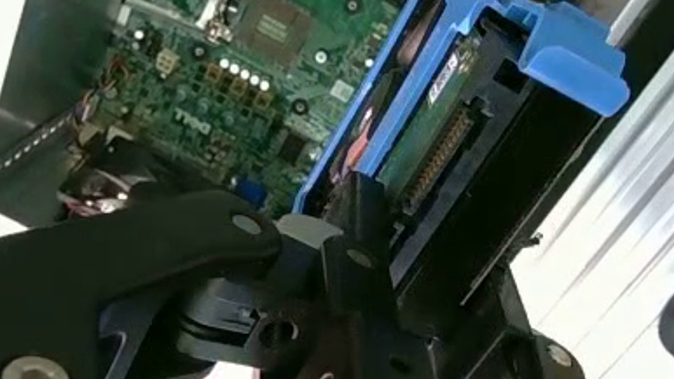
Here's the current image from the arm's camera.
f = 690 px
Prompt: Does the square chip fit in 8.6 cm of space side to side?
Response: Yes

